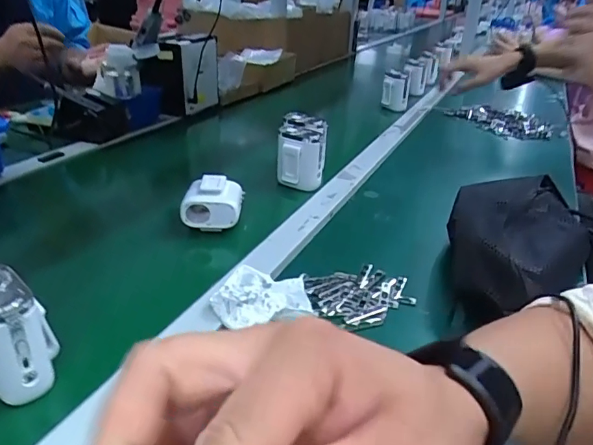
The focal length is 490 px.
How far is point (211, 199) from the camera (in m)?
0.574
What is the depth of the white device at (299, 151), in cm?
74.0
